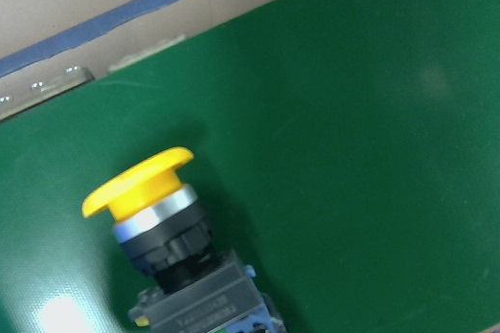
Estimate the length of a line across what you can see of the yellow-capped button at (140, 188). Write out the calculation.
Actual span ≈ 1.3 cm
Endpoints: (129, 168), (149, 205)
Span in the image = √((149 - 129)² + (205 - 168)²) = 42 px
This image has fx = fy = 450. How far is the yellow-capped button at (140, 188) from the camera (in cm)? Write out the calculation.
Depth = focal length × actual span / span in the image = 450 × 1.3 / 42 = 13.9 cm
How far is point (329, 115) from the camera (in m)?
0.178
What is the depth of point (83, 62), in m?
0.230
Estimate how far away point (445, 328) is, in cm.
18.9
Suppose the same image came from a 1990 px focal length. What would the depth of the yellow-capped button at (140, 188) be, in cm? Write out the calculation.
Depth = focal length × actual span / span in the image = 1990 × 1.3 / 42 = 61.6 cm
